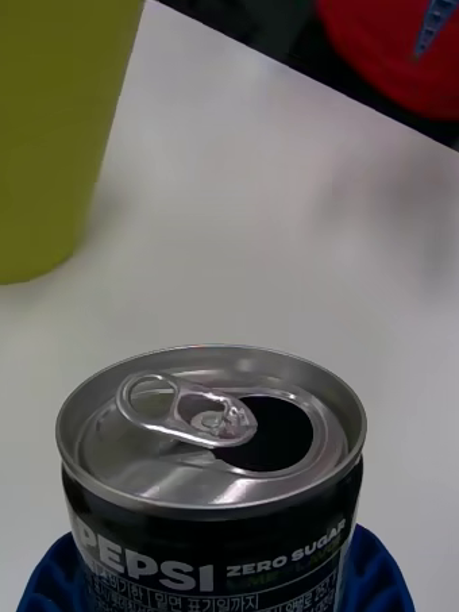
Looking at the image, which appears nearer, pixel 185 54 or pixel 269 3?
pixel 185 54

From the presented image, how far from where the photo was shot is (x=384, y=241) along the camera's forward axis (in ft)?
1.965

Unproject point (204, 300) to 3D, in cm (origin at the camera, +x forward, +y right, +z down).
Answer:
(46.0, -2.2, -0.4)

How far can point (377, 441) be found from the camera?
1.386ft

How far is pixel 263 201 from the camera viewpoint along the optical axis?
57.4 cm

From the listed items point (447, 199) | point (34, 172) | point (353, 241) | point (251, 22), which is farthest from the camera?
point (251, 22)

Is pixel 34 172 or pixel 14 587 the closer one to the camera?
pixel 14 587

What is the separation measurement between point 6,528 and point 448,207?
622 mm

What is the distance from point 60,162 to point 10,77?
72 mm

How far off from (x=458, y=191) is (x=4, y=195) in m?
0.596

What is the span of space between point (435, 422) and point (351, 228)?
235mm

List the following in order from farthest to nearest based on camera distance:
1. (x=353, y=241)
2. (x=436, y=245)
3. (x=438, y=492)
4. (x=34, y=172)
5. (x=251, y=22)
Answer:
(x=251, y=22), (x=436, y=245), (x=353, y=241), (x=438, y=492), (x=34, y=172)

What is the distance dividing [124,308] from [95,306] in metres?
0.023

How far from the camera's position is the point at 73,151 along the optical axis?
13.47 inches

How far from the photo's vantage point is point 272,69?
76.8 cm

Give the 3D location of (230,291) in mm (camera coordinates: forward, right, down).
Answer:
(476, 0, -12)

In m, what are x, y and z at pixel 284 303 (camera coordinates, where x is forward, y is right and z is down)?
(0.489, 0.050, -0.001)

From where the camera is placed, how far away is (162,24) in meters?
0.748

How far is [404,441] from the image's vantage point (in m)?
0.431

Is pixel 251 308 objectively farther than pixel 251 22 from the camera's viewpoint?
No

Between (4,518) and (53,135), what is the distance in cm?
22.7

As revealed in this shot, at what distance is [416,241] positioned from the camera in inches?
24.46

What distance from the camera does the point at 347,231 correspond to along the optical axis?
1.931 ft
